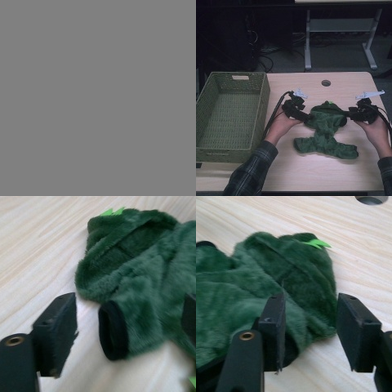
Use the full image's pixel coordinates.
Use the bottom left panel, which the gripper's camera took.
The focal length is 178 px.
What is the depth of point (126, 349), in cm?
14.0
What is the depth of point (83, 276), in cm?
17.8
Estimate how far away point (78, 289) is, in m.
0.177
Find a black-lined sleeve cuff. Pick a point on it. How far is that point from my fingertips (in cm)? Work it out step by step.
Where the fingertips would meet: pixel (129, 305), depth ≈ 11.4 cm
Black-lined sleeve cuff: pixel (112, 331), depth ≈ 13.7 cm
Ahead = object depth - fingertip depth = 13.7 - 11.4 = 2.3 cm
Right of the fingertips ≈ -1.1 cm
Down from the fingertips ≈ 2.2 cm
Distance = √(ahead² + right² + down²) = √(2.3² + (-1.1)² + 2.2²) = 3.4 cm
